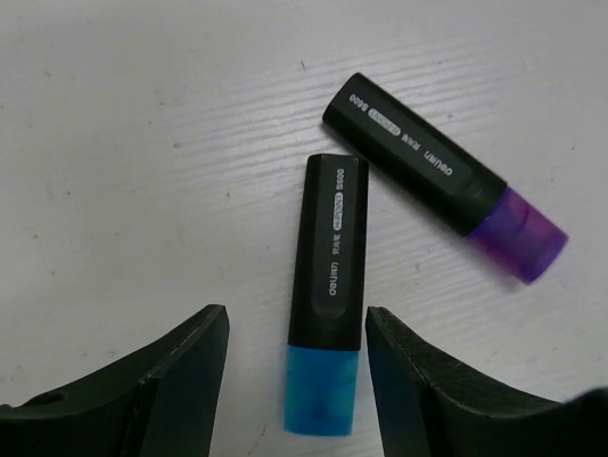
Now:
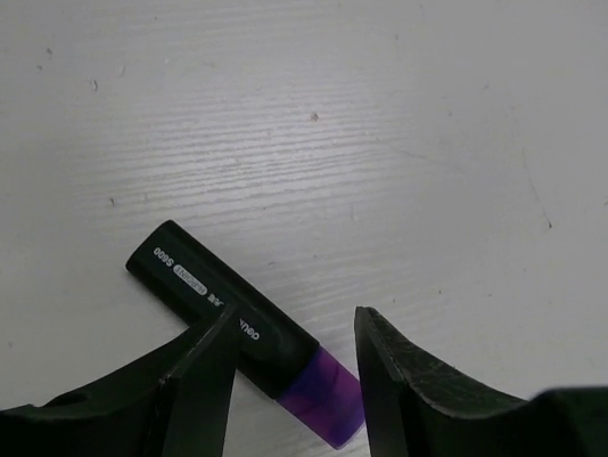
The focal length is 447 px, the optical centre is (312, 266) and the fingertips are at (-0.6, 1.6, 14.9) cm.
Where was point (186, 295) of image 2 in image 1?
[381, 137]
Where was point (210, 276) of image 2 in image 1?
[401, 118]
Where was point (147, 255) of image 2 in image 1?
[343, 102]
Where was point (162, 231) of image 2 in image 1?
[353, 81]
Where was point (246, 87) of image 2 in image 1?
out of view
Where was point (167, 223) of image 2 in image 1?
[357, 75]
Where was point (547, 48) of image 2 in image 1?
out of view
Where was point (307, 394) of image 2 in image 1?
[493, 236]
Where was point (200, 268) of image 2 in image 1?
[392, 112]
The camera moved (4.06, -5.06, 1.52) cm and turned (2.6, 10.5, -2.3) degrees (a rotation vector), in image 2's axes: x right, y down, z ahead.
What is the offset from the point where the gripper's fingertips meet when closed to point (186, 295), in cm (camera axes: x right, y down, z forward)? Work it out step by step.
Same point in image 1: (381, 137)
Lens distortion: small
Corrected for the turn = (381, 137) rotated by (-2.6, -10.5, 2.3) degrees = (303, 161)
Disparity in y = 161 − 295 = -134 px
Pixels from centre = 161 − 266 = -105 px
Depth = (focal length × move down − pixels from centre × move ahead) ÷ disparity = (447 × (-5.06) − (-105) × 1.52) ÷ (-134) = (-2261.82 − (-159.6)) ÷ (-134) = -2102.22 ÷ (-134) = 15.7 cm
Right of the camera = (x − centre x) × depth ÷ focal length = (186 − 312) × 15.7 ÷ 447 = -4.4 cm
Down from the camera = (y − centre y) × depth ÷ focal length = (295 − 266) × 15.7 ÷ 447 = 1.0 cm
Offset = (right, down, depth) − fingertips = (-4.4, 1.0, 15.7) − (-0.6, 1.6, 14.9) = (-3.8, -0.6, 0.8) cm
Is that point where the fingertips would close? maybe
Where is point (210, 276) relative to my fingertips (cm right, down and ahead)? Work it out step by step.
Same point in image 1: (401, 118)
Lens distortion: small
Corrected for the turn = (401, 118) rotated by (-2.6, -10.5, 2.3) degrees = (323, 145)
Disparity in y = 145 − 276 = -131 px
Pixels from centre = 145 − 266 = -121 px
Depth = (focal length × move down − pixels from centre × move ahead) ÷ disparity = (447 × (-5.06) − (-121) × 1.52) ÷ (-131) = (-2261.82 − (-183.92)) ÷ (-131) = -2077.9 ÷ (-131) = 15.9 cm
Right of the camera = (x − centre x) × depth ÷ focal length = (210 − 312) × 15.9 ÷ 447 = -3.6 cm
Down from the camera = (y − centre y) × depth ÷ focal length = (276 − 266) × 15.9 ÷ 447 = 0.4 cm
Offset = (right, down, depth) − fingertips = (-3.6, 0.4, 15.9) − (-0.6, 1.6, 14.9) = (-3.0, -1.2, 1.0) cm
Is that point where the fingertips would close? no
